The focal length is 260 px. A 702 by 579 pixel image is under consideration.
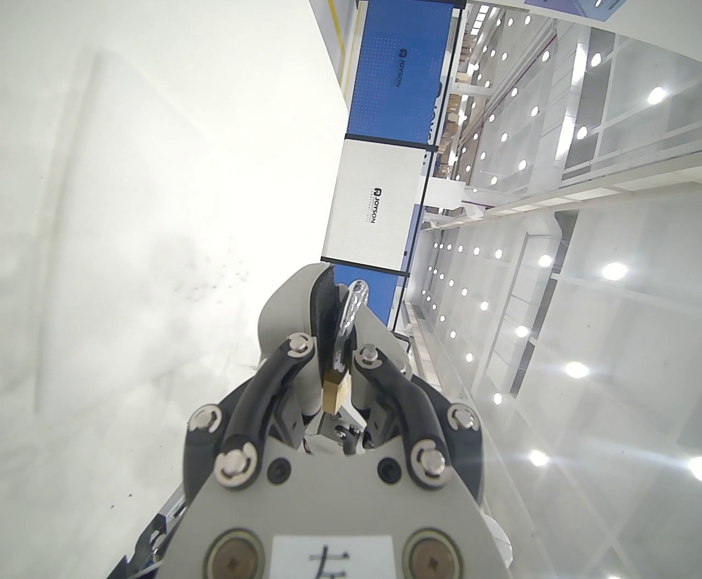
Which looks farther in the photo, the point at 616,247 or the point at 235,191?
the point at 616,247

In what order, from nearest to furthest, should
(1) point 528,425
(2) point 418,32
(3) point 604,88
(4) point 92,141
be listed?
1. (4) point 92,141
2. (2) point 418,32
3. (3) point 604,88
4. (1) point 528,425

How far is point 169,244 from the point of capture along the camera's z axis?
0.196 meters

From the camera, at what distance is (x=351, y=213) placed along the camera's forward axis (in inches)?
116.40

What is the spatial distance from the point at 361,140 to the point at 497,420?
5529mm

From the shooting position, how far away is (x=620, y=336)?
3.301 m

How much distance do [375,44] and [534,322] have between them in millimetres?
5067

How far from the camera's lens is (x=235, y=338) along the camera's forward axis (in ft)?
1.141

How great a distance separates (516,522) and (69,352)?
242.45 inches

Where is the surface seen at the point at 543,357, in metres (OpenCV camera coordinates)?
(3.501, 1.170, 4.403)

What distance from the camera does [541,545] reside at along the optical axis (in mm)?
3506

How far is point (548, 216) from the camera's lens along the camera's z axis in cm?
479.8

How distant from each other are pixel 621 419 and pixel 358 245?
3.980 meters

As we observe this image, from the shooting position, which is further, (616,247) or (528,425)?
(528,425)

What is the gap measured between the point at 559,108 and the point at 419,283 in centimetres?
462.8

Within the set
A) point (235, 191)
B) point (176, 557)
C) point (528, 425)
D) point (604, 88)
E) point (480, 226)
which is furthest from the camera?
point (480, 226)

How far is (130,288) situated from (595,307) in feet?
17.418

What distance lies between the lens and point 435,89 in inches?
97.71

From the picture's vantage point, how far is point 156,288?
7.63 inches

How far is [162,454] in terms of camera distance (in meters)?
0.252

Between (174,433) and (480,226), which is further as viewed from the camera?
(480,226)

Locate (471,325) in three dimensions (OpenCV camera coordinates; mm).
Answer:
(3250, 900, 6459)

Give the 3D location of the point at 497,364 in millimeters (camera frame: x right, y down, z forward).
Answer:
(3286, 1577, 5407)
